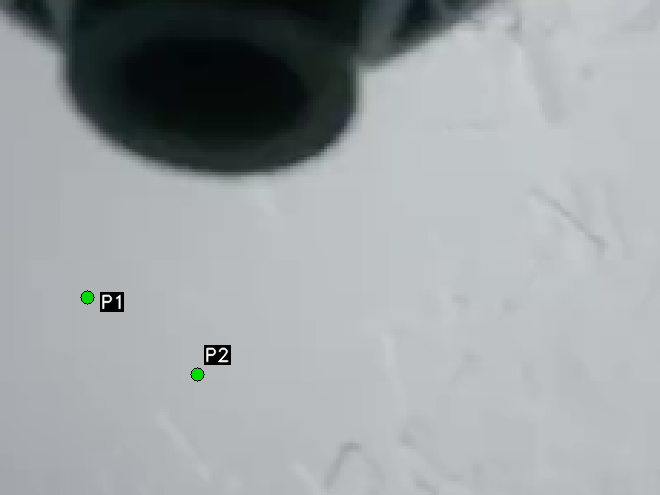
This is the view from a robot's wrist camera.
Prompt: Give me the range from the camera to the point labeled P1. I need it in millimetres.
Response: around 242 millimetres

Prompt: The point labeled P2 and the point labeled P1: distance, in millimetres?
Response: around 37 millimetres

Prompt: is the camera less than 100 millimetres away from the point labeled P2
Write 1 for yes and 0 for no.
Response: 0

